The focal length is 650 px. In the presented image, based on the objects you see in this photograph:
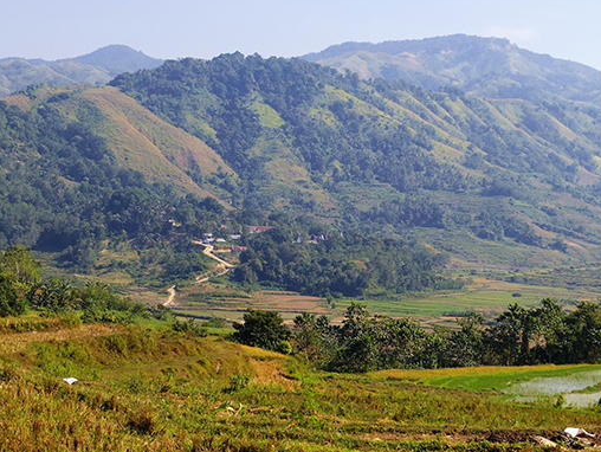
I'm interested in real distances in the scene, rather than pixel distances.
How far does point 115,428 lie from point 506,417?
1626 cm

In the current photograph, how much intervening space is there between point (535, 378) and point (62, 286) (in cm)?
5557

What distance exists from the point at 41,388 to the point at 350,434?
8.31 metres

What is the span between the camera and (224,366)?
119 ft

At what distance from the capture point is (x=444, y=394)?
35851 mm

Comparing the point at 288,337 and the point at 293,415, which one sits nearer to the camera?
the point at 293,415

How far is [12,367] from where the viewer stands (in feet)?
68.8

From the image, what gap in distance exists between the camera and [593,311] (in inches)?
2465

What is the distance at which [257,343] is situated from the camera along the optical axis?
55388 mm

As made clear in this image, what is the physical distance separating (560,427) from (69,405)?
14.2 m

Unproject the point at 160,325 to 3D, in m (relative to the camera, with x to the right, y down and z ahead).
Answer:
(-16.77, 11.95, 78.96)

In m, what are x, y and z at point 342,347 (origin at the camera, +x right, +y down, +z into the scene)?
(4.16, 11.94, 64.82)

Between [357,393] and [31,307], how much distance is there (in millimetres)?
45282

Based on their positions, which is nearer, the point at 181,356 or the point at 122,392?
the point at 122,392

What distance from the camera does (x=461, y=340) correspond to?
215 ft

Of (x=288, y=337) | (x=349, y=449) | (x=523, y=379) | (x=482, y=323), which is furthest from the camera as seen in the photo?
(x=482, y=323)

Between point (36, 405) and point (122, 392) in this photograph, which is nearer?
point (36, 405)

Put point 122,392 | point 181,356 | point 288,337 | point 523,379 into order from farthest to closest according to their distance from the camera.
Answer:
point 288,337 > point 523,379 > point 181,356 > point 122,392

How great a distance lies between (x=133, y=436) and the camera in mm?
14015

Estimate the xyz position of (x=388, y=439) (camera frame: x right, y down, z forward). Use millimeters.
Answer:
(2372, 5727, 17751)

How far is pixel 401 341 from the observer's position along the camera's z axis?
210 feet

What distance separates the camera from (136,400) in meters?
18.7

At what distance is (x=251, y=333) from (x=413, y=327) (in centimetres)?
1899
